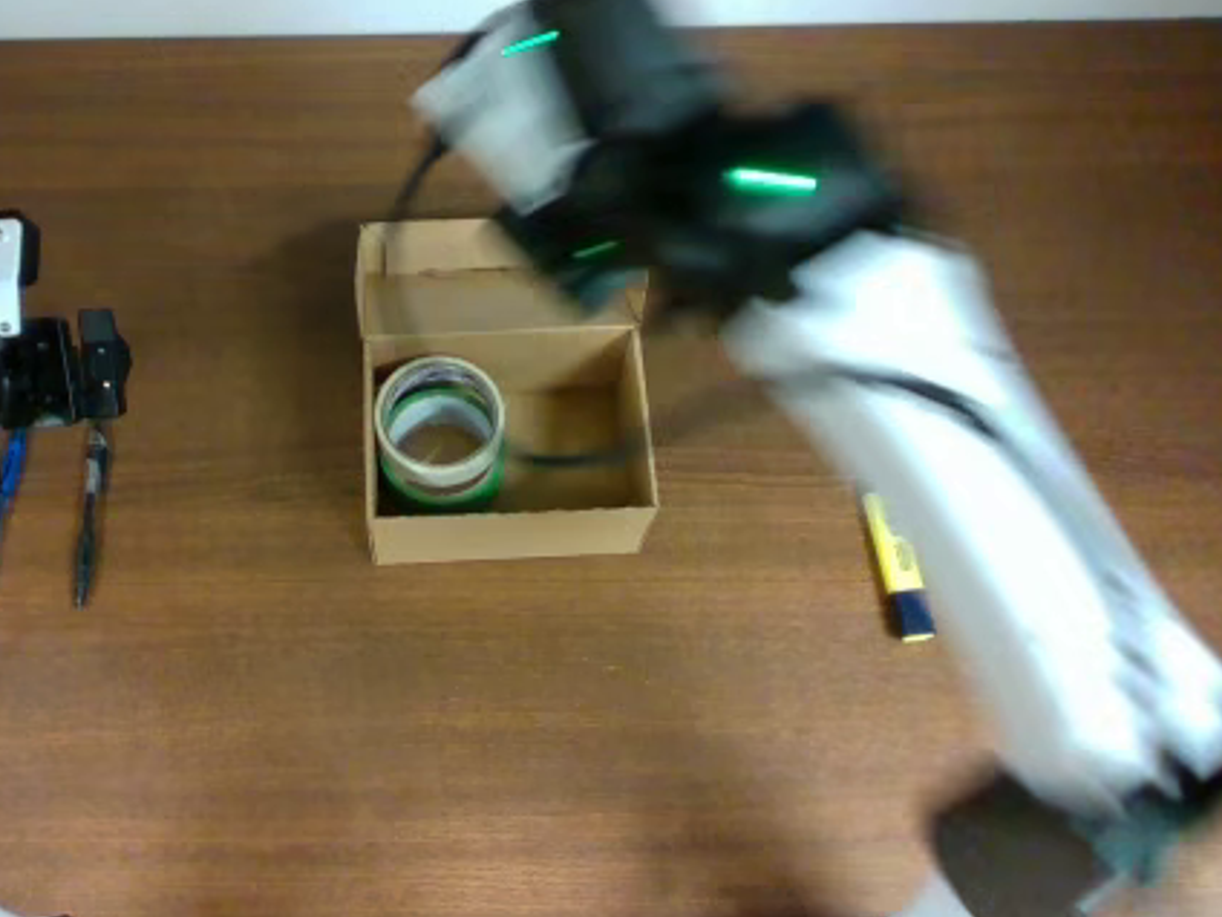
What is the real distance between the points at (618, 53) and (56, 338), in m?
0.414
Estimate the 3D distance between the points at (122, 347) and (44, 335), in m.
0.082
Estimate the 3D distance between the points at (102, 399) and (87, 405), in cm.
1.0
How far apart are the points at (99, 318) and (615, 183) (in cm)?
38.8
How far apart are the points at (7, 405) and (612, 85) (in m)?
0.424
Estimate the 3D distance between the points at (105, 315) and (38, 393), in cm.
6.1
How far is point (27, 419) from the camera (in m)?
0.786
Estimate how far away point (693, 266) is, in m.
0.469
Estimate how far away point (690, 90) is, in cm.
50.7
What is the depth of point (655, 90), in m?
0.503
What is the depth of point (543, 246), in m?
0.632
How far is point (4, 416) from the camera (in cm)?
76.4
